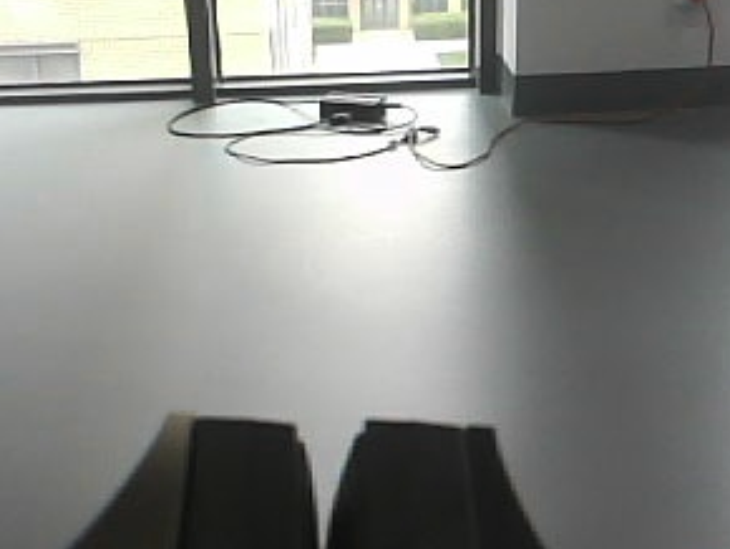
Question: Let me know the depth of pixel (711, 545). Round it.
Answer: 161 centimeters.

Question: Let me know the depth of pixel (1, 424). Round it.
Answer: 192 centimeters.

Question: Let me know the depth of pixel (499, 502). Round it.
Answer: 11 centimeters.

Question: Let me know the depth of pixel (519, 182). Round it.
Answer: 285 centimeters.

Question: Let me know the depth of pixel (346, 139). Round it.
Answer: 316 centimeters.

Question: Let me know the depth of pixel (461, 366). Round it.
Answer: 205 centimeters.

